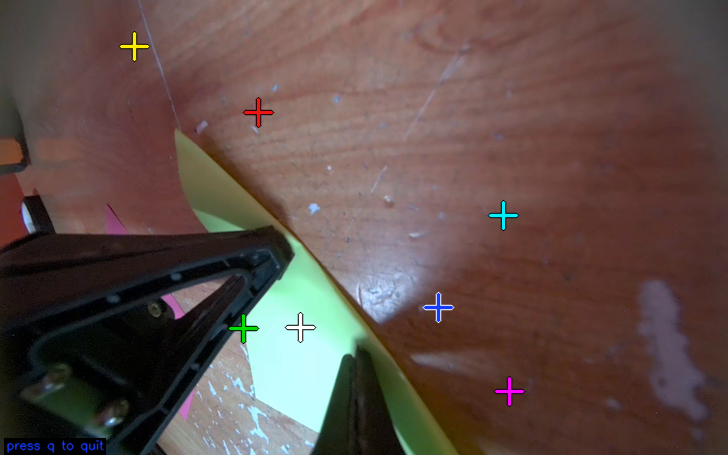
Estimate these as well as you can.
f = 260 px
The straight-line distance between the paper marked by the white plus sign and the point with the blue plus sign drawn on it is 6.4 centimeters.
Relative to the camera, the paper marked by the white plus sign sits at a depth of 11.2 centimeters.
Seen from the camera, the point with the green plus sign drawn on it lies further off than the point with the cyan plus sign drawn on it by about 7.9 centimeters.
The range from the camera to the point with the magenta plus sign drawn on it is 7.0 centimeters.
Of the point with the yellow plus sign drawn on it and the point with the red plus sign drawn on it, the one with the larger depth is the point with the yellow plus sign drawn on it.
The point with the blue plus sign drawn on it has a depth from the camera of 7.5 centimeters.
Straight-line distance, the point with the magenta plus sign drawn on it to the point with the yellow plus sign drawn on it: 20.9 centimeters.
